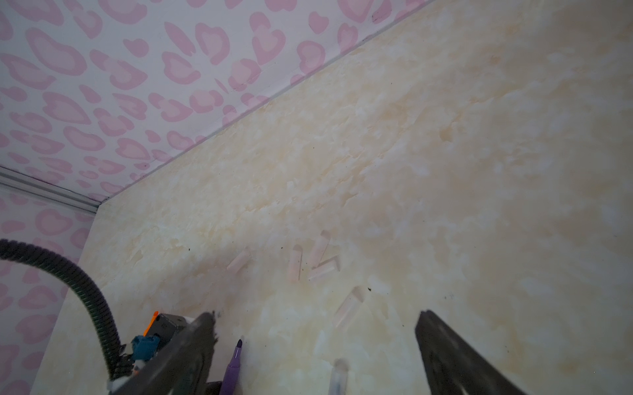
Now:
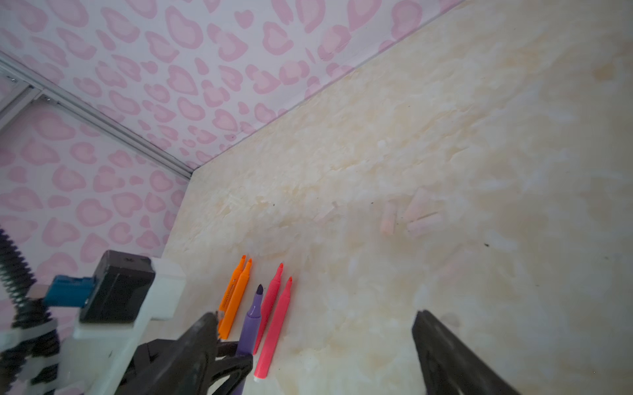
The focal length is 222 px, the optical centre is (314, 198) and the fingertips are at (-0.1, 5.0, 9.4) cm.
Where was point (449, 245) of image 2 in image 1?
[343, 290]
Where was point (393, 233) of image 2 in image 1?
[299, 280]
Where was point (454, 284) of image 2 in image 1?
[346, 329]
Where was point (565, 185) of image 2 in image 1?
[422, 233]
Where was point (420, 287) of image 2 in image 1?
[320, 334]
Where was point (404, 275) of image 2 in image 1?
[307, 322]
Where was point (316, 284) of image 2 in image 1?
[231, 339]
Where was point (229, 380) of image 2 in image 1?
out of view
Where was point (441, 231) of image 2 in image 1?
[337, 276]
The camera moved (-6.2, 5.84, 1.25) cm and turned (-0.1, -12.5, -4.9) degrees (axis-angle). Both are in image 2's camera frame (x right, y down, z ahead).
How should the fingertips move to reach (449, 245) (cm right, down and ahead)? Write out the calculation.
Same point in image 1: (343, 290)
Lens distortion: small
With the camera's turn undone = (343, 290) rotated by (0.1, 12.5, 4.9) degrees = (386, 299)
Parallax in x = 386 − 449 = -63 px
Pixels from centre = 386 − 314 = 72 px
Depth = (focal length × move right − pixels from centre × move ahead) ÷ parallax = (222 × (-6.2) − 72 × 1.25) ÷ (-63) = (-1376.4 − 90) ÷ (-63) = -1466.4 ÷ (-63) = 23.3 cm
Right of the camera ≈ 14.2 cm
Down from the camera ≈ 4.6 cm
Offset = (right, down, depth) − fingertips = (14.2, 4.6, 23.3) − (-0.1, 5.0, 9.4) = (14.3, -0.4, 13.9) cm
Between the fingers? no
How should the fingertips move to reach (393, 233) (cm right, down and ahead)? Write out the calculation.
Same point in image 1: (299, 280)
Lens distortion: small
With the camera's turn undone = (299, 280) rotated by (0.1, 12.5, 4.9) degrees = (341, 281)
Parallax in x = 341 − 393 = -52 px
Pixels from centre = 341 − 314 = 27 px
Depth = (focal length × move right − pixels from centre × move ahead) ÷ parallax = (222 × (-6.2) − 27 × 1.25) ÷ (-52) = (-1376.4 − 33.75) ÷ (-52) = -1410.15 ÷ (-52) = 27.1 cm
Right of the camera ≈ 9.6 cm
Down from the camera ≈ 4.1 cm
Offset = (right, down, depth) − fingertips = (9.6, 4.1, 27.1) − (-0.1, 5.0, 9.4) = (9.7, -0.9, 17.7) cm
Between the fingers? no
